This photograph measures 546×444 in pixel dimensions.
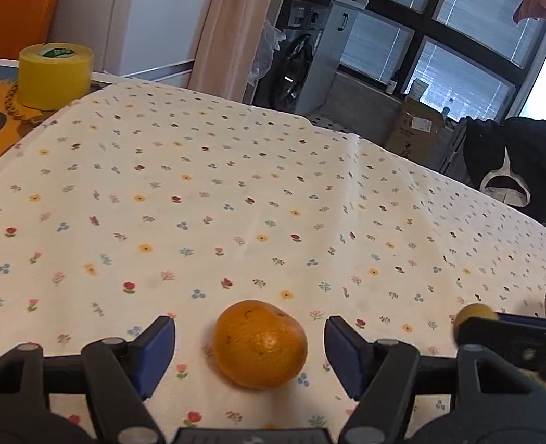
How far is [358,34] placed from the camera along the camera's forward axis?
2.558 meters

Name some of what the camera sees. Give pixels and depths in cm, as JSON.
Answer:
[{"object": "yellow tape roll", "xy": [55, 75], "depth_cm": 30.9}, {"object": "flowered tablecloth", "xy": [204, 207], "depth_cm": 27.2}]

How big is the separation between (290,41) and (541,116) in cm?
150.1

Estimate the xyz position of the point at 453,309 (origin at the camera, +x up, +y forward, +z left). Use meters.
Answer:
(-0.065, 0.265, -0.137)

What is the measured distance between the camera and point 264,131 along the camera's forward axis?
0.415 m

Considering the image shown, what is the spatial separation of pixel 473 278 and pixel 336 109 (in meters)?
2.607

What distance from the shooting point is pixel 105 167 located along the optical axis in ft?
0.850

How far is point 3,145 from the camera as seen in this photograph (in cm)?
25.8

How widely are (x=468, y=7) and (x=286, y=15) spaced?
160.6cm

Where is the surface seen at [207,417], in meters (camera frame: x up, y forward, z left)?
(-0.086, 0.153, 0.028)

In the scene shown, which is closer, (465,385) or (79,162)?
(465,385)

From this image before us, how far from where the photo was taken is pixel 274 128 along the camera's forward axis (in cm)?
43.0

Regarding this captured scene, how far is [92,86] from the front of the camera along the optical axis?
387 millimetres

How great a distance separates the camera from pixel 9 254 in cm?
17.8

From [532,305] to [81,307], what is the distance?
382mm

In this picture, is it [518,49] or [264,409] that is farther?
[518,49]

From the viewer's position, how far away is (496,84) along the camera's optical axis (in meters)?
2.289

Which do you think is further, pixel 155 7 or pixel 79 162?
pixel 155 7
